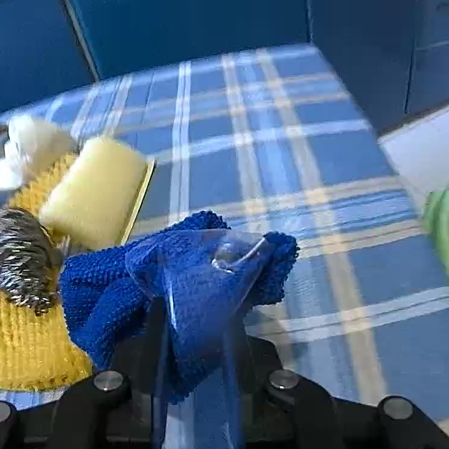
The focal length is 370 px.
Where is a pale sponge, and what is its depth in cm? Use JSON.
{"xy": [96, 192], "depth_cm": 22.3}
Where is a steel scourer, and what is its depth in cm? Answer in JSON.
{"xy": [20, 255], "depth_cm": 18.1}
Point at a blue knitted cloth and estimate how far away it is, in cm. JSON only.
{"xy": [114, 298], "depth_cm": 12.3}
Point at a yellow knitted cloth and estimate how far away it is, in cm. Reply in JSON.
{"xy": [17, 346], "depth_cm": 17.3}
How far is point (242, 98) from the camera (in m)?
0.32
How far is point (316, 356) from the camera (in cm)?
15.4
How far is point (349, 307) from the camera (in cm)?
16.7
